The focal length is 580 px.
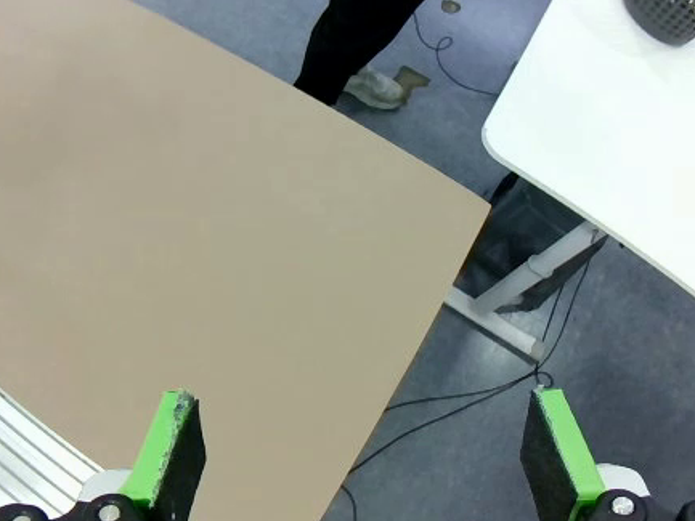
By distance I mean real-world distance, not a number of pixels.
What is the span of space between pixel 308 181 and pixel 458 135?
1236 millimetres

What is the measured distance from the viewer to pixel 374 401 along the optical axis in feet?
2.381

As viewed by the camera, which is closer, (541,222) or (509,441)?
(541,222)

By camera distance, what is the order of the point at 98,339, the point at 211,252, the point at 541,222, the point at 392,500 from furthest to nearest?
the point at 392,500, the point at 541,222, the point at 211,252, the point at 98,339

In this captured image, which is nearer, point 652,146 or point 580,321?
point 652,146

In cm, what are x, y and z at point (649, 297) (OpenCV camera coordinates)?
(106.3, 13.2, 185.8)

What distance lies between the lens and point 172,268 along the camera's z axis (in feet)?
2.418

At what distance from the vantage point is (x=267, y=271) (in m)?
0.757

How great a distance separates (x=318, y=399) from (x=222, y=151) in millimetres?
370

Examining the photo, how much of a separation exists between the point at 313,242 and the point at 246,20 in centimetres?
146.5

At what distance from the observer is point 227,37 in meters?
1.902

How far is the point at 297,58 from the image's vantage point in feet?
6.280

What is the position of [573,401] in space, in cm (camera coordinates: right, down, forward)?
(70.8, 44.3, 169.0)

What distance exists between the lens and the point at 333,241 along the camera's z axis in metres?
0.785

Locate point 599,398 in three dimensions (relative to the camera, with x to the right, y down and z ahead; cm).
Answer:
(80.7, 44.3, 170.8)

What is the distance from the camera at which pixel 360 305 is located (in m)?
0.763

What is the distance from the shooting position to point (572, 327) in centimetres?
177.1

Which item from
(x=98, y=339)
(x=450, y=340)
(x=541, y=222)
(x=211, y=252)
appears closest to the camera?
(x=98, y=339)

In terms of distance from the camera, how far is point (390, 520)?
1523 mm

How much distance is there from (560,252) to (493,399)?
0.646 meters

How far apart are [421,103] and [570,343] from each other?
947 mm

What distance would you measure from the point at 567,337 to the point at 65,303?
1.519 m

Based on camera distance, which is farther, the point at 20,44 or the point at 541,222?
the point at 541,222
